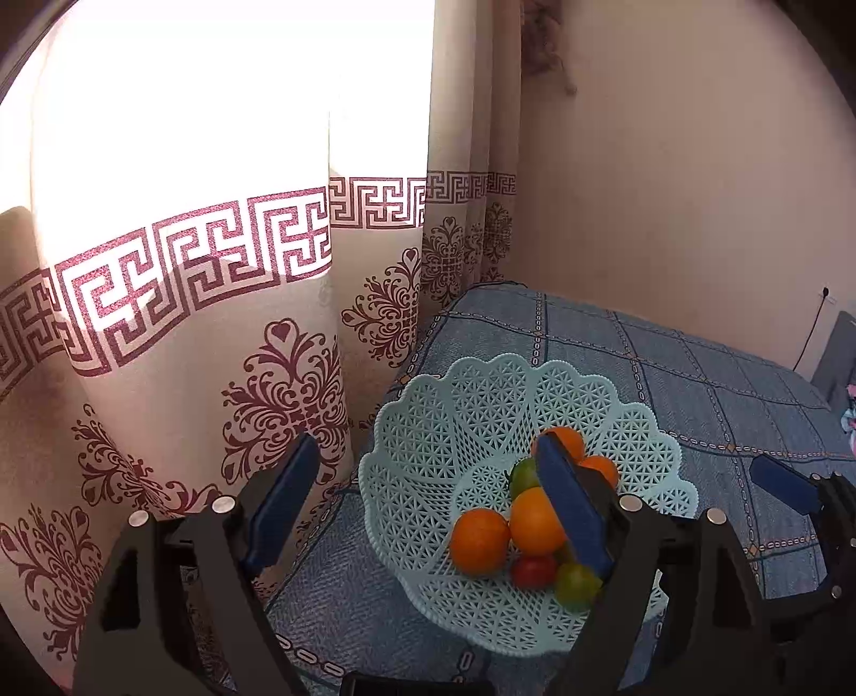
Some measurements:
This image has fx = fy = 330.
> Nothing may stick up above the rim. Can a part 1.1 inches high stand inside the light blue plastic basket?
yes
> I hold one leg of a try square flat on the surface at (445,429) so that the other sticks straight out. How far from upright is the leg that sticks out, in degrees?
43
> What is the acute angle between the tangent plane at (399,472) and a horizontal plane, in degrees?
53
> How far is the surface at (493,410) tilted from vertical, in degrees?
47
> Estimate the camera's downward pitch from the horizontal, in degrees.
34
